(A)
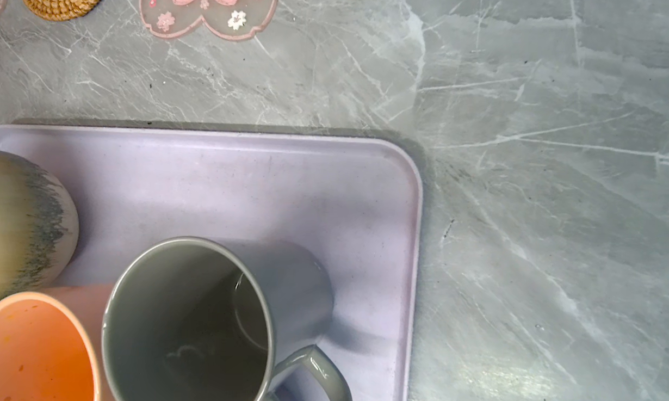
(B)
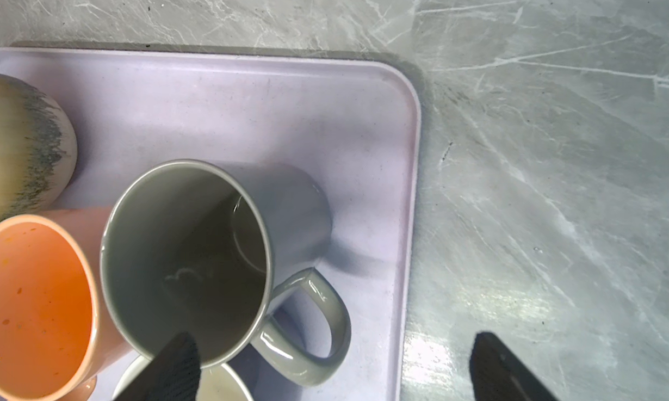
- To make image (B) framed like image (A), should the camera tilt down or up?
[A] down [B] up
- [B]
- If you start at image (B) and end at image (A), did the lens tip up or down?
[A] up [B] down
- [A]
